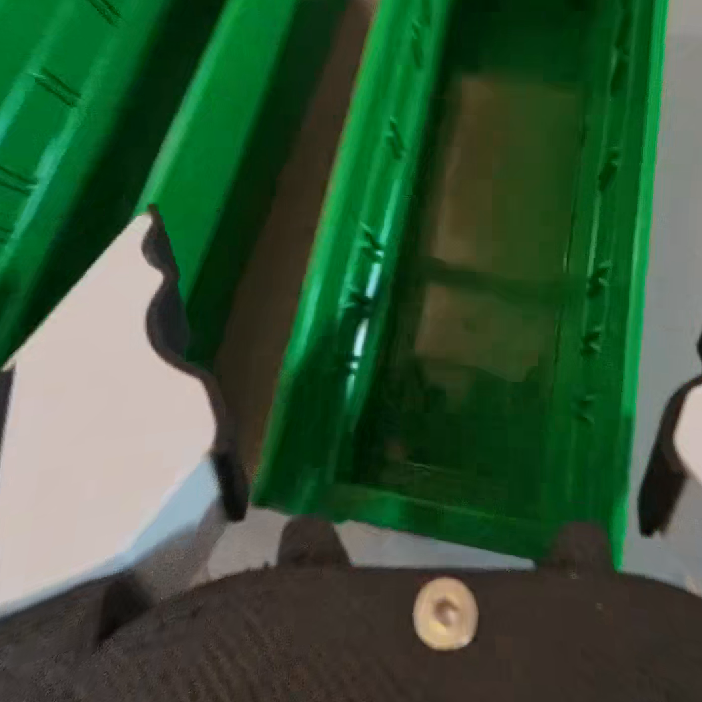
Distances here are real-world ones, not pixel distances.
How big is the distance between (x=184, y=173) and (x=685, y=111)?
0.809 feet

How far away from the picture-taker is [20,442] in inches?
3.24

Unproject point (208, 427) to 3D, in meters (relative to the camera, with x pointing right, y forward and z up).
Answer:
(-0.018, 0.080, -0.008)

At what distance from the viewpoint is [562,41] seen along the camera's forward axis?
257 millimetres

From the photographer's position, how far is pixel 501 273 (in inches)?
10.15

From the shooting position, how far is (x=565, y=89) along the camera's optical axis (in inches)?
10.05

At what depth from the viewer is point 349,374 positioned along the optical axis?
0.696 feet

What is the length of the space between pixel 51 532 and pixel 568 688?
5.7 centimetres

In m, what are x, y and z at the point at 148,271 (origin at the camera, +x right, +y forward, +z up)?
(-0.036, 0.108, 0.017)

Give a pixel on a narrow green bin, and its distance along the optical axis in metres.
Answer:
[509,156], 0.261 metres

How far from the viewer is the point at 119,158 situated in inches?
11.67

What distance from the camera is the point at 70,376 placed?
0.296ft

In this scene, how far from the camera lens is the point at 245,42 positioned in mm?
205
